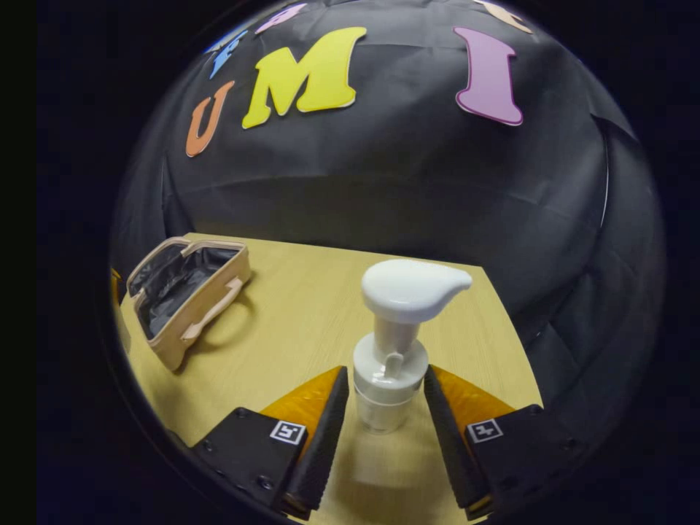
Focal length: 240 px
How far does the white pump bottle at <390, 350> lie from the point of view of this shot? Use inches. 4.3 in or so.
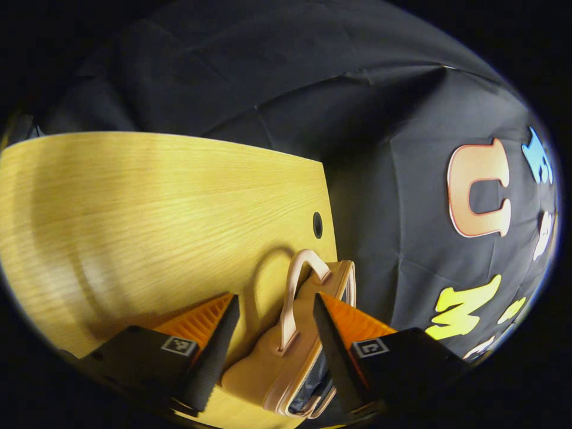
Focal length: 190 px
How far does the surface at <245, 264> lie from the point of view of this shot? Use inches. 6.0 in or so.
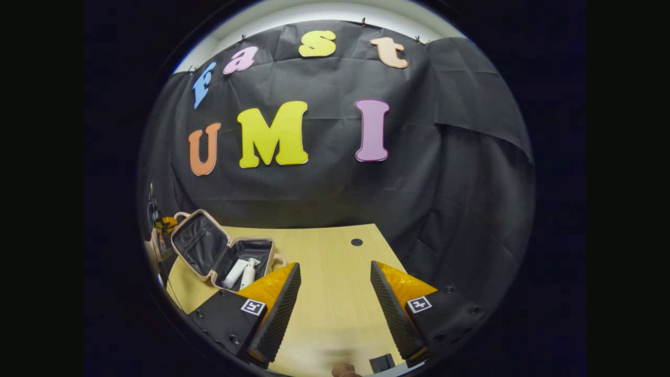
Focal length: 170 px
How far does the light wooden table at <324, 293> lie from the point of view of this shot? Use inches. 20.1 in or so.
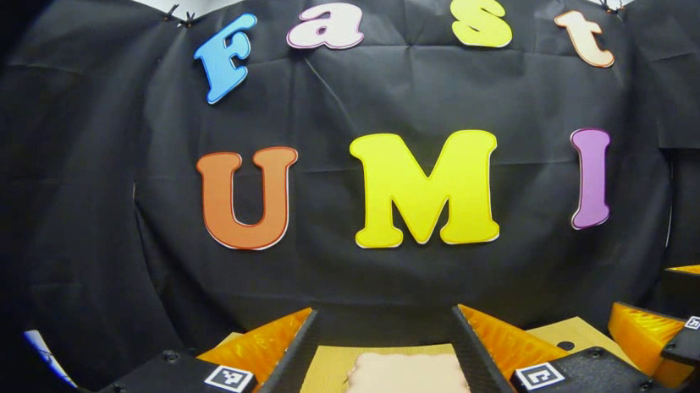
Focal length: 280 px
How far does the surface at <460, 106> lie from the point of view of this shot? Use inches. 21.7 in or so.
